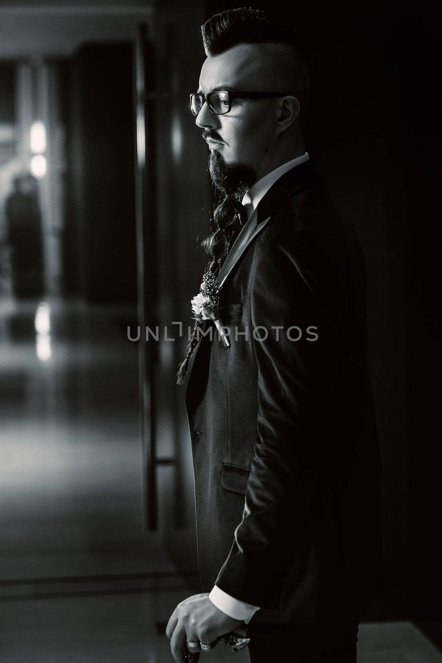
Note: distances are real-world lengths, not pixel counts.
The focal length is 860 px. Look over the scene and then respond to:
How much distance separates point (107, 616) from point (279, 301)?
236 centimetres

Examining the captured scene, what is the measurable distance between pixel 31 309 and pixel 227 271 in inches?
543

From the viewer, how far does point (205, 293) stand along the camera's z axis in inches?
49.6

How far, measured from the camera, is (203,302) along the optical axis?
4.12 ft

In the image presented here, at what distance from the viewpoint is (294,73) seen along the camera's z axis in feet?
4.10

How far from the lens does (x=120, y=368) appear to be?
8828 mm

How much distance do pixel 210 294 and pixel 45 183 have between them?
18852 millimetres

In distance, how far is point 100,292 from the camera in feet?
50.4

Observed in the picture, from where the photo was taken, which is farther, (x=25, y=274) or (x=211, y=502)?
(x=25, y=274)

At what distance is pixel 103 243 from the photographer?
15281 millimetres

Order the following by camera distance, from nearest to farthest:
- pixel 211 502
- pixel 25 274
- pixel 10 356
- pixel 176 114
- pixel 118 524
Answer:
pixel 211 502, pixel 176 114, pixel 118 524, pixel 10 356, pixel 25 274

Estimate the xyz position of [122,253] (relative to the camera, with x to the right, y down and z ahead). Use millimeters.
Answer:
(-1741, -1385, 15242)

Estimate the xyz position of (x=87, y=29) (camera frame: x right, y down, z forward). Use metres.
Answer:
(-1.91, -4.30, 12.25)

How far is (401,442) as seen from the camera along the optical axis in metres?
2.85

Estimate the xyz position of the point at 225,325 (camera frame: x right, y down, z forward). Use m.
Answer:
(0.01, -0.01, 1.24)

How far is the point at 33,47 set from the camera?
1515 centimetres

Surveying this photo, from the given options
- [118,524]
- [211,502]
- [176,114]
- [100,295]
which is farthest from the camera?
[100,295]

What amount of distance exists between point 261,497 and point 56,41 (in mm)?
14486

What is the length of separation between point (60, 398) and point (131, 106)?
9.01 metres

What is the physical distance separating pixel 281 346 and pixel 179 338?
91.3 inches

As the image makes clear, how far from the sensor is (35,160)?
19734 millimetres

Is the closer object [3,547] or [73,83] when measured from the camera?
[3,547]

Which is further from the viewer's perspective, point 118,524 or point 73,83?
point 73,83
